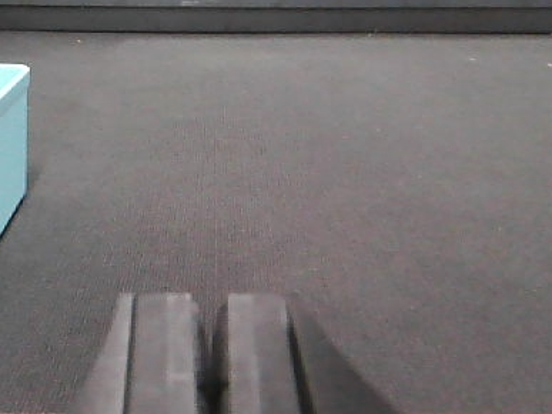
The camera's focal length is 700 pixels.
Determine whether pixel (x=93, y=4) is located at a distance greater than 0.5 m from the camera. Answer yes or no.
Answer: Yes
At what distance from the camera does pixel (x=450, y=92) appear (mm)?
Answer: 850 mm
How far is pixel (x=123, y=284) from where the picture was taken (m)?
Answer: 0.438 m
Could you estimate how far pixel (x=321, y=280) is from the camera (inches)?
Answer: 17.9 in
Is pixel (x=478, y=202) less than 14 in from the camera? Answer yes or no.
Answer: No
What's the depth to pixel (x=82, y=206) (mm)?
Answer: 536 mm
